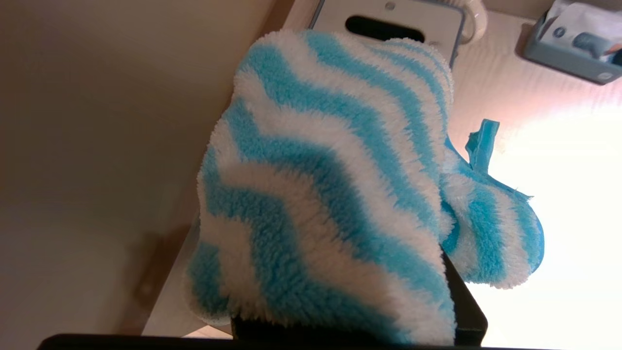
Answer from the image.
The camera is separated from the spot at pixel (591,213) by 367 millimeters.
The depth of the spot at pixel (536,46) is 405 millimeters.
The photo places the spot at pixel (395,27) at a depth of 342 millimeters.
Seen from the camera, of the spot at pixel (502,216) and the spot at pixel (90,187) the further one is the spot at pixel (90,187).
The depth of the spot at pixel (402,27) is 342 millimeters.
